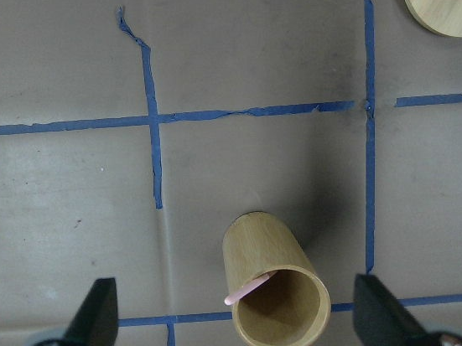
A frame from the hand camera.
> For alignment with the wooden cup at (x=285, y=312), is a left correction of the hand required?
No.
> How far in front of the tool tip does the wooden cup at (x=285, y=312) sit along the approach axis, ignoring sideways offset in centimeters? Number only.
20.0
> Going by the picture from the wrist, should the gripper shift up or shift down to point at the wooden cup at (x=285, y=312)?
down
